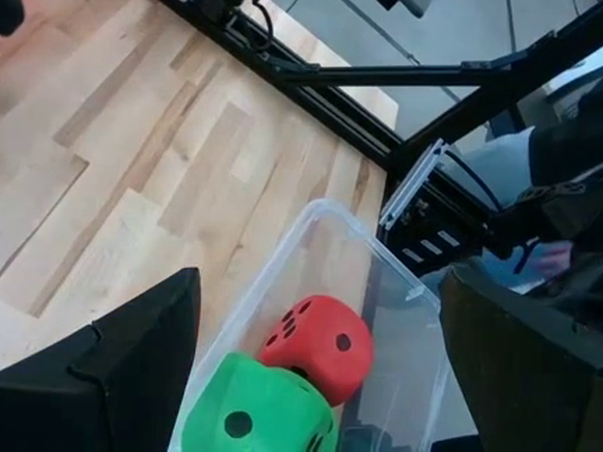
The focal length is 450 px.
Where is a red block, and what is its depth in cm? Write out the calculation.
Position in the image: (318, 345)
Endpoints: (280, 319), (367, 372)
Size in the image = √((367 - 280)² + (372 - 319)²) = 102 px
Actual size ≈ 9.7 cm
Distance from the camera = focal length · actual size / size in the image = 450 · 9.7 / 102 = 42.8 cm
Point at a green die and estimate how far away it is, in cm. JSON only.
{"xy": [263, 412], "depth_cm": 29.2}
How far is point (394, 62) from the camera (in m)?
2.56
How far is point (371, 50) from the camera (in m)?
2.48
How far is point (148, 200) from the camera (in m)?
0.47
